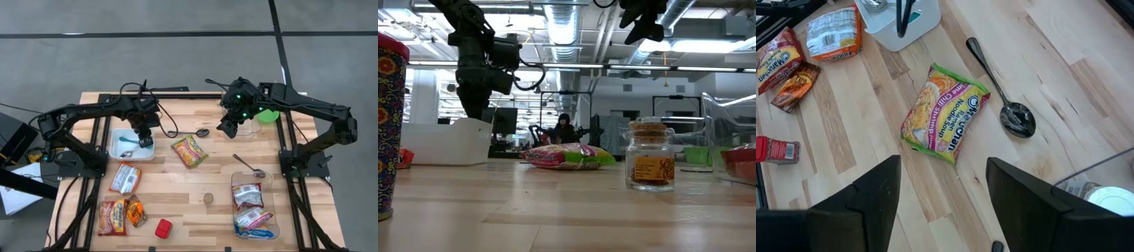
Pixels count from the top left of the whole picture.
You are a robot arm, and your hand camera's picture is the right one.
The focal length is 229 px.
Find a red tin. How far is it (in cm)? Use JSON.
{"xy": [769, 150], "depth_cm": 41.9}
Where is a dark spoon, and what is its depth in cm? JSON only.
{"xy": [1018, 120], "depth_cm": 32.8}
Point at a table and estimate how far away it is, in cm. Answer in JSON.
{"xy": [1049, 42], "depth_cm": 36.2}
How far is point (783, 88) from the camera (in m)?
0.521
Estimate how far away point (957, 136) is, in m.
0.345
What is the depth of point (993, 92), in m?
0.376
